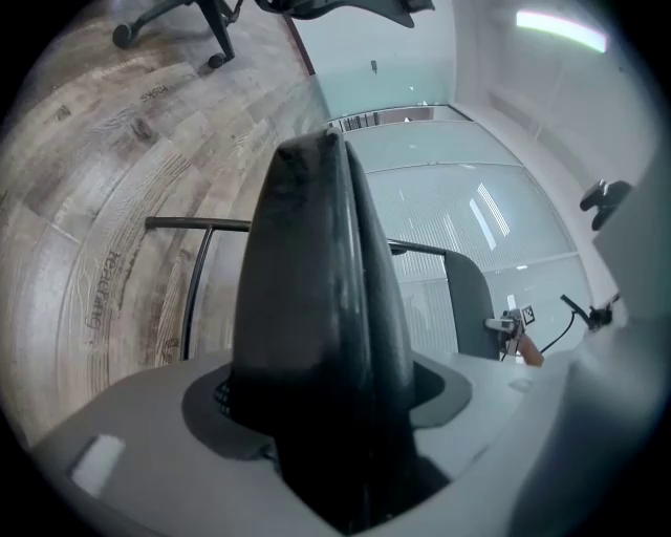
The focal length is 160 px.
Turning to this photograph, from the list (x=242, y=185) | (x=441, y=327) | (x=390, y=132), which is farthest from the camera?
(x=390, y=132)

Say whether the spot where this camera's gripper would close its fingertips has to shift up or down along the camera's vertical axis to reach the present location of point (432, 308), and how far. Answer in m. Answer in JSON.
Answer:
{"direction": "down", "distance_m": 0.173}

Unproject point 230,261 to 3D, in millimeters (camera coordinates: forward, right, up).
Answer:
(423, -308, 19)

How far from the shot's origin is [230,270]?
41.9 centimetres

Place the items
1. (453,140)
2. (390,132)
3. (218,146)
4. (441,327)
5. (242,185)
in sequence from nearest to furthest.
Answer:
(218,146)
(242,185)
(441,327)
(453,140)
(390,132)

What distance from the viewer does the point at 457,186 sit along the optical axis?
3.286 feet

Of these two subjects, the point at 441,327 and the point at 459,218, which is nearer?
the point at 441,327

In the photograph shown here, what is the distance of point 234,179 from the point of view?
445 millimetres

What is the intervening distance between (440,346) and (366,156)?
1754 millimetres

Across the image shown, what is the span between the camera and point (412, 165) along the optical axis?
120.6cm

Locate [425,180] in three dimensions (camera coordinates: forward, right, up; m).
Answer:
(1.109, 0.766, 0.729)

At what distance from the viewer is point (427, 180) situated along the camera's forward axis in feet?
3.62

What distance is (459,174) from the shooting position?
1032mm

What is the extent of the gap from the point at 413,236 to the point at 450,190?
1.872 ft

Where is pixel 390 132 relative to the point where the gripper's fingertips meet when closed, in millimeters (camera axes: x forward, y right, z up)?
(1387, 684, 1694)

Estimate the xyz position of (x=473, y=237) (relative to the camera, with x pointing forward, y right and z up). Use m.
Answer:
(0.834, 0.929, 0.203)

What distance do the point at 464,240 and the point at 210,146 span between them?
1.35 m

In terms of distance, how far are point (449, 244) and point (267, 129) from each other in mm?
1243

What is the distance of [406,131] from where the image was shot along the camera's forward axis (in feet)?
4.70

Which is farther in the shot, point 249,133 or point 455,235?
point 455,235

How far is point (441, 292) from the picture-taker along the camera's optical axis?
0.79 m

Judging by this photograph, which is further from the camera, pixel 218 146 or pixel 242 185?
pixel 242 185

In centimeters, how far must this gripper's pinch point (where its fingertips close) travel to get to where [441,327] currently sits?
88.6

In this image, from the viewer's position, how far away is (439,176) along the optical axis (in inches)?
42.66

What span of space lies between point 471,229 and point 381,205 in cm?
67.8

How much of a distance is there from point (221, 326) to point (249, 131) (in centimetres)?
74.7

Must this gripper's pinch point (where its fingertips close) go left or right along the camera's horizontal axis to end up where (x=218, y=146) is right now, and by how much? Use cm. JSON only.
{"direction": "left", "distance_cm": 37.4}
